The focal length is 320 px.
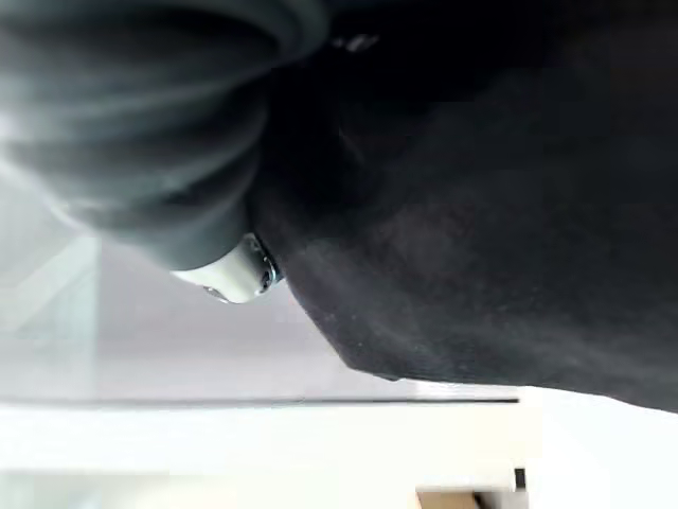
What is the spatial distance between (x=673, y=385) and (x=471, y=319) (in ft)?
0.171

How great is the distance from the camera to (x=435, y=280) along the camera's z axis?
3.72 inches

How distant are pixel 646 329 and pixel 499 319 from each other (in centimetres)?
4.1

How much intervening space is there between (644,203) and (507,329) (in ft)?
0.188

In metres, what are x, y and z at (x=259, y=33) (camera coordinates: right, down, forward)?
(-0.014, -0.047, 0.064)

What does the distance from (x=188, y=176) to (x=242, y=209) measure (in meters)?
0.020

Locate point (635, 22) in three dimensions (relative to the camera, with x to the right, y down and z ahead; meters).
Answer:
(0.063, -0.050, 0.063)

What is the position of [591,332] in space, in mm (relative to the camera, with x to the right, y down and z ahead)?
(99, 25, 121)

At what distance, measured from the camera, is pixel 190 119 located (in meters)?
0.071

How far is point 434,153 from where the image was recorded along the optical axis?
0.282ft

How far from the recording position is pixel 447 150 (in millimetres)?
91

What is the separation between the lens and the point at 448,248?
0.097m

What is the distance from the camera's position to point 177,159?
79 millimetres

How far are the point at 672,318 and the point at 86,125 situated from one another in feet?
0.444

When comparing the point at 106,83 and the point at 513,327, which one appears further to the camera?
the point at 513,327

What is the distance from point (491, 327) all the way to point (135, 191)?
4.27 inches

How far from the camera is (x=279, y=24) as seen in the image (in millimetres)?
65

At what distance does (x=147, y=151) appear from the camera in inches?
2.90

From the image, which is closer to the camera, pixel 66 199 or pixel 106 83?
pixel 106 83

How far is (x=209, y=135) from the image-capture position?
0.254 ft

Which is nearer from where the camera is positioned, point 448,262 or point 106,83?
point 106,83
